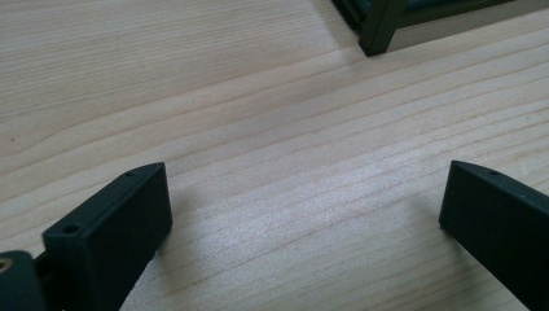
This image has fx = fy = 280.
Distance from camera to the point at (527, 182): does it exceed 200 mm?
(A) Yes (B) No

(B)

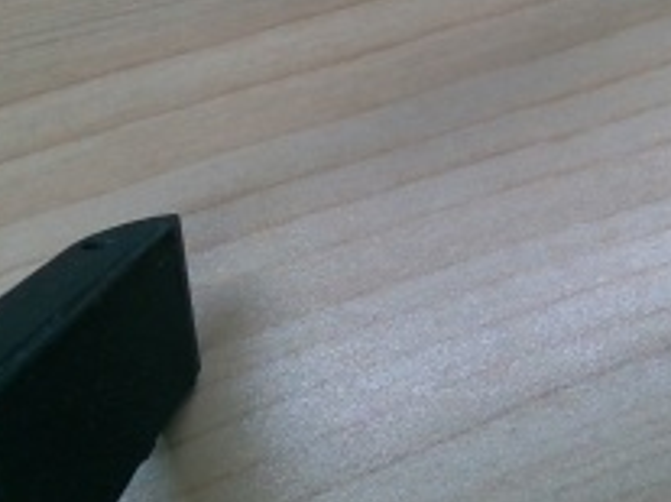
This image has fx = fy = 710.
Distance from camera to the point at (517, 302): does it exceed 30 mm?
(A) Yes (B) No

(A)

